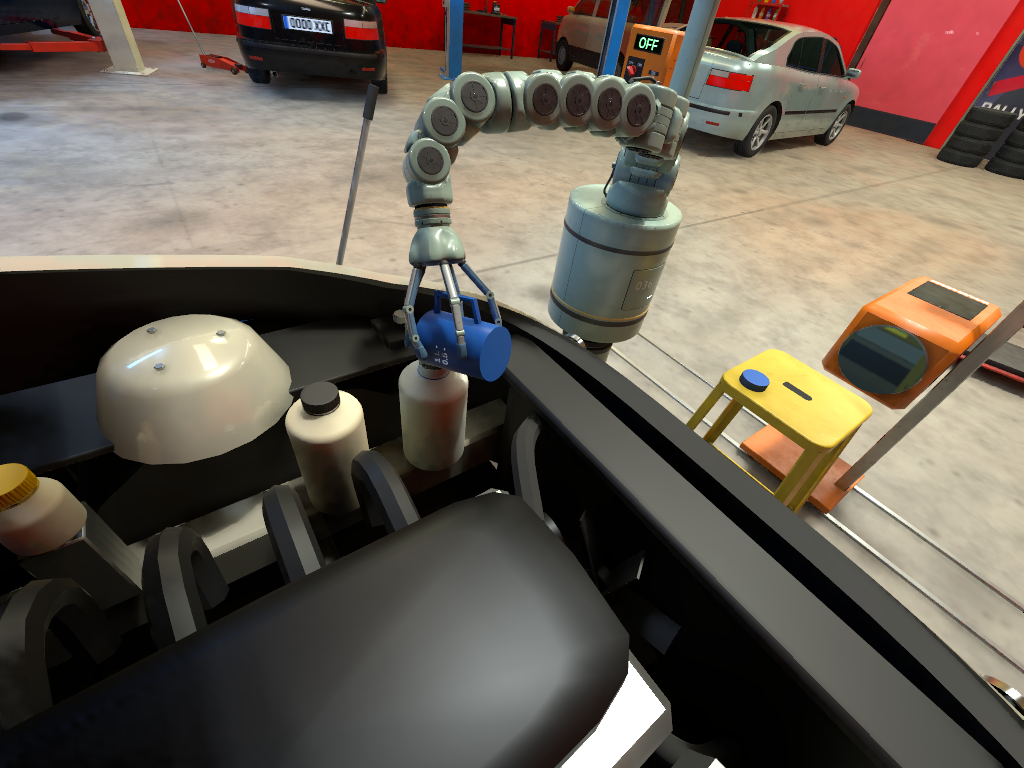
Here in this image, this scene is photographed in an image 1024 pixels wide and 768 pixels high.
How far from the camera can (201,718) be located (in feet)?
1.231

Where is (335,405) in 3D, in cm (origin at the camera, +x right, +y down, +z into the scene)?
(-28.9, 3.5, 71.2)

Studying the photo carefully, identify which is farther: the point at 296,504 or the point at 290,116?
the point at 290,116

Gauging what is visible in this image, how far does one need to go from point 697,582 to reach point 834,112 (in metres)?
9.005

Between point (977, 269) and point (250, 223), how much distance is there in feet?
18.891

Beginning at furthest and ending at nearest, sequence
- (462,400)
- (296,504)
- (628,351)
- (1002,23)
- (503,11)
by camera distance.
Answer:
(503,11), (1002,23), (628,351), (462,400), (296,504)

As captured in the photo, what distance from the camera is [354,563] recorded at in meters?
0.494

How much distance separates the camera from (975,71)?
803.4 cm

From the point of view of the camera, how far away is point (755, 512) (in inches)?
27.18

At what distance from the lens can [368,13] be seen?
202.20 inches

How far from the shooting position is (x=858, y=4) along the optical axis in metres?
9.003

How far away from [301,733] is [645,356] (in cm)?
206.4

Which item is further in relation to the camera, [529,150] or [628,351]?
[529,150]

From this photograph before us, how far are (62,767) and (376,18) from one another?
7043 mm

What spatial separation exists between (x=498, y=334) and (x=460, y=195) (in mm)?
3268

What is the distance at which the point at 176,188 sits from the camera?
3042 millimetres

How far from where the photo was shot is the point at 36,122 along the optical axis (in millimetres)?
3704

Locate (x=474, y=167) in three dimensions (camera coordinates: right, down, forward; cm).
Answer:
(-36.4, -209.9, 421.1)

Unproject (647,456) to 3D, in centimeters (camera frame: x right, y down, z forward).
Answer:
(23.9, 12.8, 76.5)

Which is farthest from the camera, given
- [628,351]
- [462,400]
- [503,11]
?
[503,11]

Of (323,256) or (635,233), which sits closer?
(635,233)

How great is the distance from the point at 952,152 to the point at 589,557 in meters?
10.942

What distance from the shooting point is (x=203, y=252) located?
244.6cm
